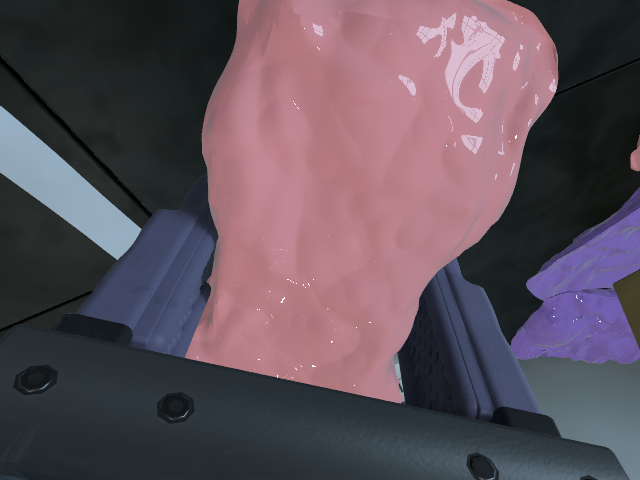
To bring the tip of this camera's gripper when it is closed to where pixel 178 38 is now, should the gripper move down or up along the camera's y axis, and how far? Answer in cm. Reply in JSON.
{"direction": "up", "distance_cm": 9.3}

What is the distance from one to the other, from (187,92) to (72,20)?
56mm

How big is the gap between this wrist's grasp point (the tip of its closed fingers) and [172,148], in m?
0.136

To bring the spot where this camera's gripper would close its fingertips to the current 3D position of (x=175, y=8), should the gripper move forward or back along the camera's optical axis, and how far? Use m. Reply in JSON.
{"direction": "forward", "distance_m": 0.044}

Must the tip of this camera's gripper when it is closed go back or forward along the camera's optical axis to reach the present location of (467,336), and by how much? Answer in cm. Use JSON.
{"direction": "back", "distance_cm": 4.9}

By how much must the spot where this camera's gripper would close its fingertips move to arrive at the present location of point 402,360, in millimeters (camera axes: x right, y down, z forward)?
(24, 35, -27)

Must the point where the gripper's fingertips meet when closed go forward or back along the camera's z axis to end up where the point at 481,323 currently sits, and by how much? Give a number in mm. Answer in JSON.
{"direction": "back", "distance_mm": 44}

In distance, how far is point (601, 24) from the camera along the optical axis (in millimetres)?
259

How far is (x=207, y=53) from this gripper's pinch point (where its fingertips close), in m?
0.122

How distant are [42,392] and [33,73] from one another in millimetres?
201

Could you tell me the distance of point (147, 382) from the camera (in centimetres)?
6.0

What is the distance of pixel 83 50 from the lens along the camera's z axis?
0.201 m

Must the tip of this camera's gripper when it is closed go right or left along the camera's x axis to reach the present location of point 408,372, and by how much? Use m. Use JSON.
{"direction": "right", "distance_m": 0.025}

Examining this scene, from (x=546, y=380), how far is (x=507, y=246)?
0.840 ft

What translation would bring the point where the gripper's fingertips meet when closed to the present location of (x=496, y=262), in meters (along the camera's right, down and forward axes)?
(0.172, 0.023, 0.275)

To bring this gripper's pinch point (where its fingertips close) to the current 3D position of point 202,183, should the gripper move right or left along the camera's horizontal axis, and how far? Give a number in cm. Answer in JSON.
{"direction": "left", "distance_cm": 3.5}

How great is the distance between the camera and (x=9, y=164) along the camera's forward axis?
0.231m

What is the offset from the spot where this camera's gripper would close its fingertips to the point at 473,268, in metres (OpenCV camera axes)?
(0.149, 0.028, 0.273)

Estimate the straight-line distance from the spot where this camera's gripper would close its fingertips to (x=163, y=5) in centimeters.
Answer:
13.0

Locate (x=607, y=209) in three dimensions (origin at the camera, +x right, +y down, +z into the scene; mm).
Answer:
(265, -28, 409)
